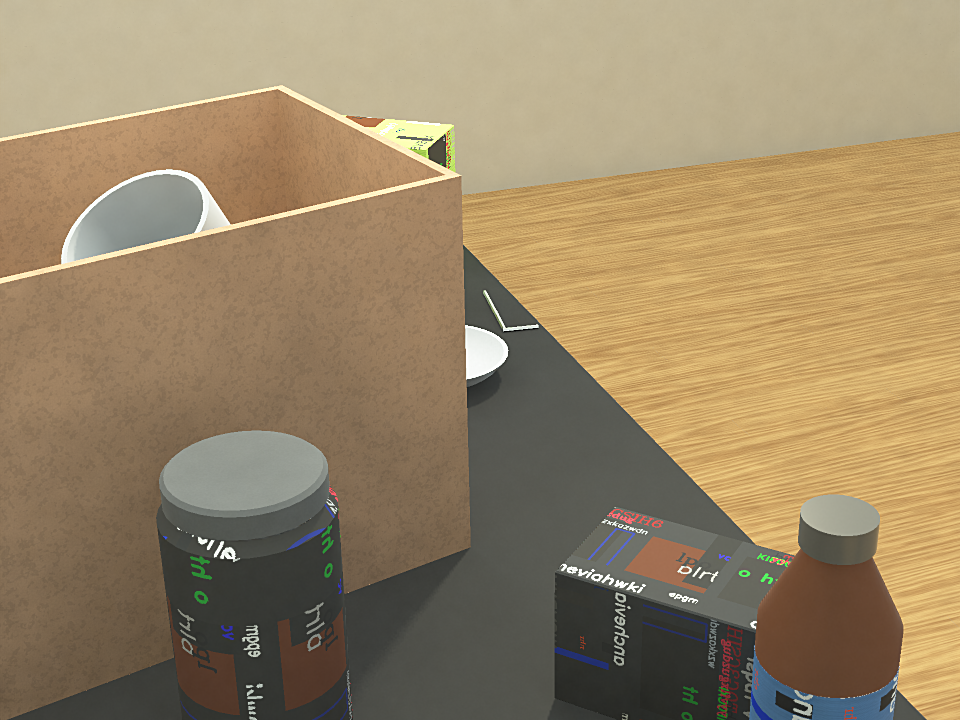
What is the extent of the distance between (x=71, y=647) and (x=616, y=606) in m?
0.265

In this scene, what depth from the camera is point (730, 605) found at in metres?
0.690

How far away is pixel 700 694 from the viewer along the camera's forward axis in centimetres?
70.2

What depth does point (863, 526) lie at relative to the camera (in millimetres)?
586

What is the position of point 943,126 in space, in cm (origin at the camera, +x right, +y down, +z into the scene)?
(114.1, -57.5, 381.2)

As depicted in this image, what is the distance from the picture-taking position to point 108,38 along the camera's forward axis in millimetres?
3110

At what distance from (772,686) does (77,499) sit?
328 millimetres

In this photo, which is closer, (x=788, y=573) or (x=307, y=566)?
(x=788, y=573)

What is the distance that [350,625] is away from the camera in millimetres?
807

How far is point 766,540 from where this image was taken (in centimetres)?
219.5

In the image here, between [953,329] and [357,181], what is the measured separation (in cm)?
215.8

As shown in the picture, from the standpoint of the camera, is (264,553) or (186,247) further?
(186,247)

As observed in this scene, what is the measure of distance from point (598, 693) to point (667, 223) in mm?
2638

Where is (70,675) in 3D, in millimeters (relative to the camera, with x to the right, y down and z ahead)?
(-199, 154, 755)

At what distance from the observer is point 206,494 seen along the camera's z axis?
0.640 m

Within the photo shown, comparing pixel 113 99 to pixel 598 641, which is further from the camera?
pixel 113 99

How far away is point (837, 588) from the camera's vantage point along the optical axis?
23.20 inches
